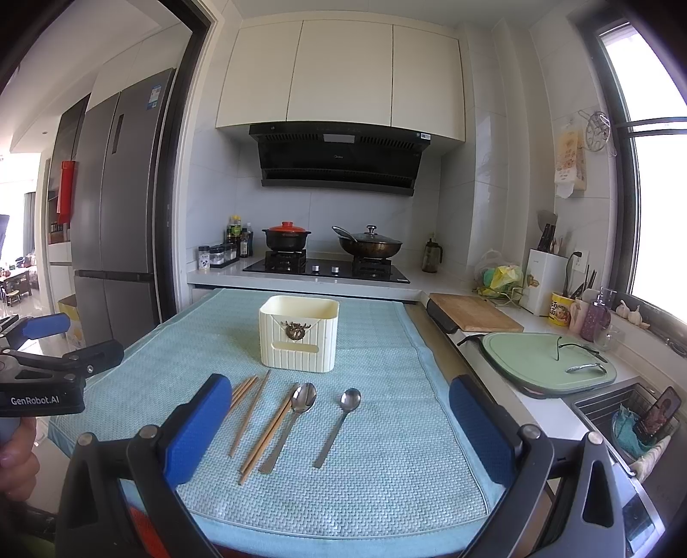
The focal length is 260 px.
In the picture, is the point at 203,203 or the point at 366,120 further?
the point at 203,203

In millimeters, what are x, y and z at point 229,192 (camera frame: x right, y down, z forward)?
(-649, -614, 1372)

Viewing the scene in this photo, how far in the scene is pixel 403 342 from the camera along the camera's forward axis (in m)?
0.71

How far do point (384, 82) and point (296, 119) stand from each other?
47.4 centimetres

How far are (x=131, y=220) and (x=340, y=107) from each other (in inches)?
44.19

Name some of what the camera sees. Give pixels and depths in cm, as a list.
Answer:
- larger spoon (292, 423): 38.5 cm
- cream ribbed utensil holder (299, 333): 51.2 cm
- light blue table mat (387, 451): 34.4 cm
- smaller spoon (339, 423): 40.1 cm

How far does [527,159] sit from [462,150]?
0.36 meters

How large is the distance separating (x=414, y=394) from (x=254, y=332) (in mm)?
451

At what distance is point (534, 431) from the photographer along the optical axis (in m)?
0.06

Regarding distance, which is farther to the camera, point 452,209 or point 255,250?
point 255,250

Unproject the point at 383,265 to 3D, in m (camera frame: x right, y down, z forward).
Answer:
(0.210, -0.153, 1.252)

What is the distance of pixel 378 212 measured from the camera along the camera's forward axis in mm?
1510

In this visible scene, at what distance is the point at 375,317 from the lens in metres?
0.87

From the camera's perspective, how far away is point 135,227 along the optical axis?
92.9 cm

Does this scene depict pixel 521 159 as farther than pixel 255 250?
No

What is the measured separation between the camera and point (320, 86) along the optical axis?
971 millimetres

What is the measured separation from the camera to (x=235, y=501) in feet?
0.75

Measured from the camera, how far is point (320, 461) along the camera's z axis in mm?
318
